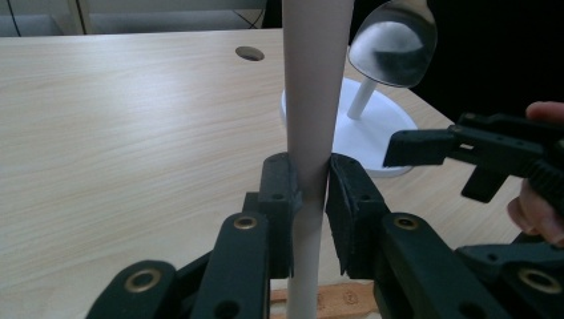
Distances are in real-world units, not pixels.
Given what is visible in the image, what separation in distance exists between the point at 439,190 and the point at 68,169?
0.40 m

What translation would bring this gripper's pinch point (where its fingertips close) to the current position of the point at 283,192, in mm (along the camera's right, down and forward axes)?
(-9, 1, -36)

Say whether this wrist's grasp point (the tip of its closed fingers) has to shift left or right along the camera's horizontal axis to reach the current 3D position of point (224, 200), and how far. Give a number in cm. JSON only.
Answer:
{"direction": "left", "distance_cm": 6.4}

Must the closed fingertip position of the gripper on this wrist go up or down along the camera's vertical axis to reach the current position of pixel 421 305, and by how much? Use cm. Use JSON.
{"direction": "down", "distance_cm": 1.8}

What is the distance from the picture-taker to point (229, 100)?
0.38 meters

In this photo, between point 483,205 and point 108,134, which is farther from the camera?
point 483,205

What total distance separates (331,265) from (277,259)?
19.1cm

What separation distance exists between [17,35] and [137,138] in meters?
1.26

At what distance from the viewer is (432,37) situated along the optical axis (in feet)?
0.91

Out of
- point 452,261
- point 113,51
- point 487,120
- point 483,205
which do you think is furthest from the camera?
point 113,51

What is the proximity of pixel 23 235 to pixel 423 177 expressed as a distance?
404 mm

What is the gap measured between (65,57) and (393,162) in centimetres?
40.3

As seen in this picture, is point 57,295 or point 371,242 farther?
point 57,295

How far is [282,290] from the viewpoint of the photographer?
225 millimetres

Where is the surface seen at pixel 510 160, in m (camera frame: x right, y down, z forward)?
(0.132, 0.000, 0.166)

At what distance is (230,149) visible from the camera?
319 mm

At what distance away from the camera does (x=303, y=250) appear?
4.40 inches

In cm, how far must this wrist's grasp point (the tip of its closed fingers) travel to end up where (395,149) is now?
8.5

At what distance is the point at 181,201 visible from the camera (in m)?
0.26

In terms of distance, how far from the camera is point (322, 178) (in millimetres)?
95

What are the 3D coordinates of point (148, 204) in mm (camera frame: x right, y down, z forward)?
(-117, 38, 250)

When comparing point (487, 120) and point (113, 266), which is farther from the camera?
point (113, 266)

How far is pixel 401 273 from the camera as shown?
0.06 m

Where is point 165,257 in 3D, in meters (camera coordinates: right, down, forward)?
(-0.090, 0.076, 0.223)

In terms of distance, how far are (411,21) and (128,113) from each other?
30.7 centimetres

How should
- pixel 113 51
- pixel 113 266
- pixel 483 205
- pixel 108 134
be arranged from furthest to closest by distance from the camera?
pixel 113 51, pixel 483 205, pixel 108 134, pixel 113 266

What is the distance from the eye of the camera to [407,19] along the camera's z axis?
27.1cm
